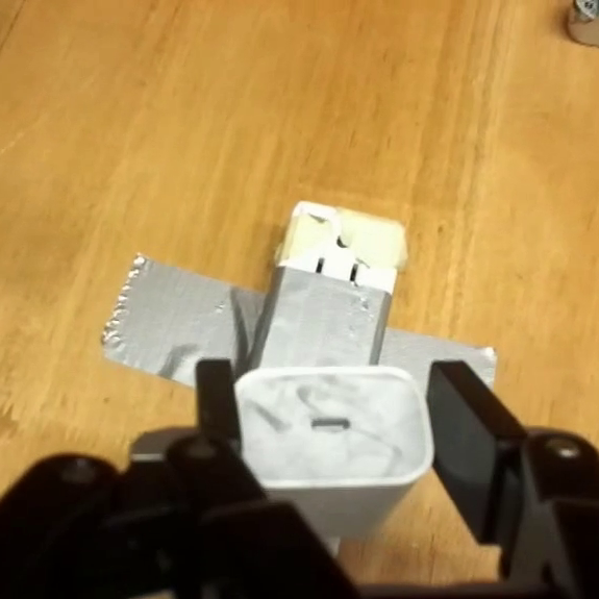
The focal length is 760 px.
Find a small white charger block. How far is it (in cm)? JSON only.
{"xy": [330, 457], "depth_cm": 15.9}
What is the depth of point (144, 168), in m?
0.33
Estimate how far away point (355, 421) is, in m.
0.16
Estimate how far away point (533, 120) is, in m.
0.34
